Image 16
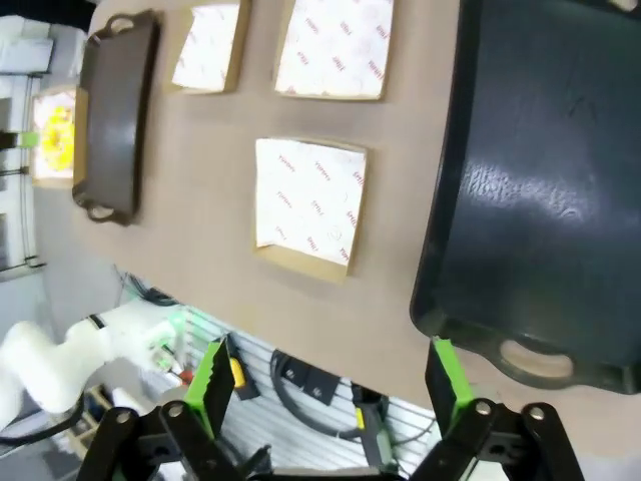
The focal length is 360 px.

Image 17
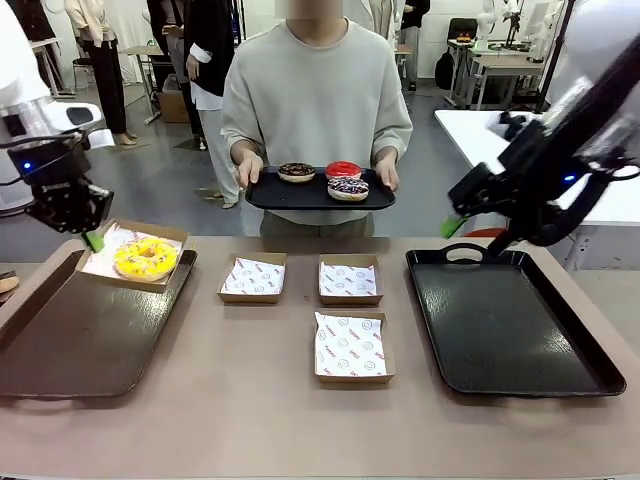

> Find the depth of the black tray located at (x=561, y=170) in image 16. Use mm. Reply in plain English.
Around 279 millimetres.
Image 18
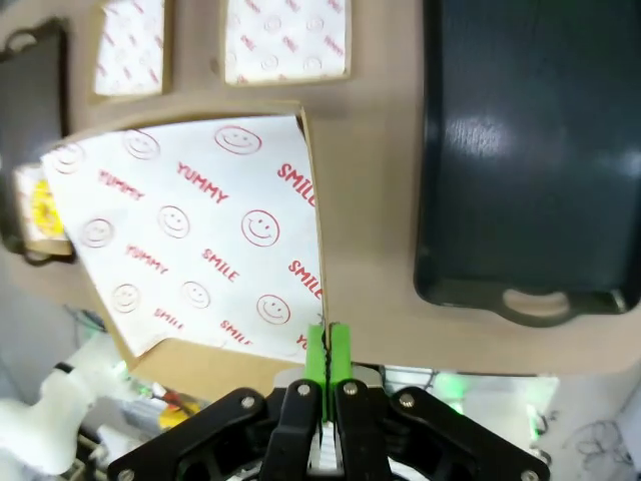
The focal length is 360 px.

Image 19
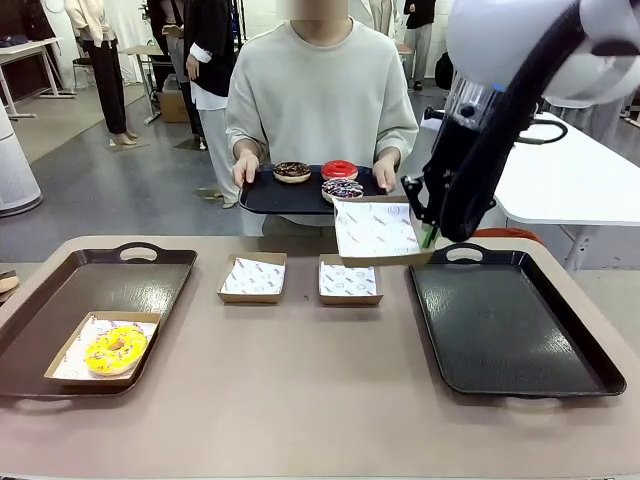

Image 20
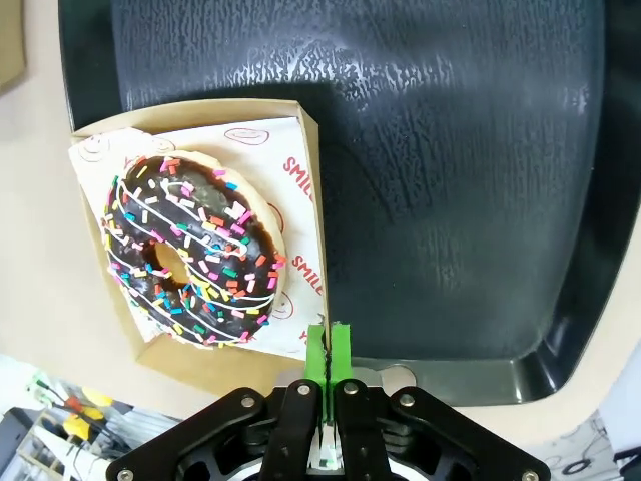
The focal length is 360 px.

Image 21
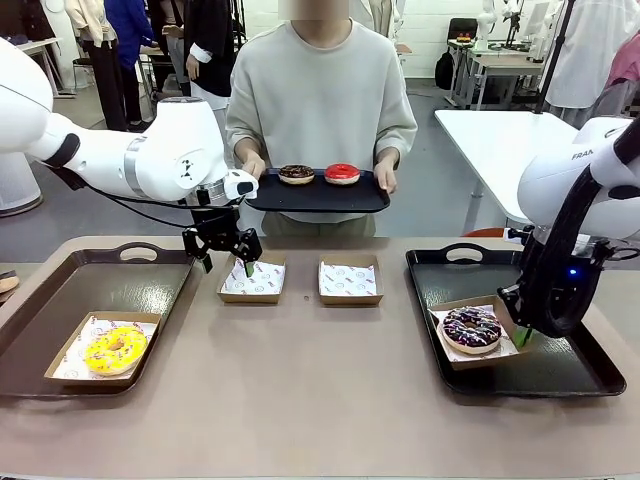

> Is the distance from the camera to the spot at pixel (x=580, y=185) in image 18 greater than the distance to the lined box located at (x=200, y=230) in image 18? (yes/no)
yes
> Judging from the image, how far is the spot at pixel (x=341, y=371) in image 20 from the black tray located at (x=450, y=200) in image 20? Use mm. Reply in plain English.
roughly 98 millimetres
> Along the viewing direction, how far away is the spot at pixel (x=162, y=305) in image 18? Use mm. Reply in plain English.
Around 183 millimetres.
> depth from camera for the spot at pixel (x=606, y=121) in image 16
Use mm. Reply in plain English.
Close to 247 millimetres.
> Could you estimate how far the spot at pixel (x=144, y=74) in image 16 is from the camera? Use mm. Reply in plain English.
It's about 504 millimetres away.
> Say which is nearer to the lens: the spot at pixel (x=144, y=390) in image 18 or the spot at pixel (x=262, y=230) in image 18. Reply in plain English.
Going with the spot at pixel (x=262, y=230) in image 18.
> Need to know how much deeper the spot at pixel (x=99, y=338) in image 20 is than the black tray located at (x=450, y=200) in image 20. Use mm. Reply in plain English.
About 109 millimetres further away.
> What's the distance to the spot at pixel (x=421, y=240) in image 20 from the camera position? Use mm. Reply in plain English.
Somewhere near 179 millimetres.
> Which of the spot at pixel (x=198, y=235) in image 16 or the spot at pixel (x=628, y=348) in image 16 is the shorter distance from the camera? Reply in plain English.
Should be the spot at pixel (x=628, y=348) in image 16.
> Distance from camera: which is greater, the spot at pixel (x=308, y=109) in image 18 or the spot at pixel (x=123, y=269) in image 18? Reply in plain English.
My answer is the spot at pixel (x=308, y=109) in image 18.
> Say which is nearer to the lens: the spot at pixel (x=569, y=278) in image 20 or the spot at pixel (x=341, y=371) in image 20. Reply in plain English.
It looks like the spot at pixel (x=341, y=371) in image 20 is nearer.
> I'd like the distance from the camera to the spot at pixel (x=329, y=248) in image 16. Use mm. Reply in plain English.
It's about 413 millimetres away.
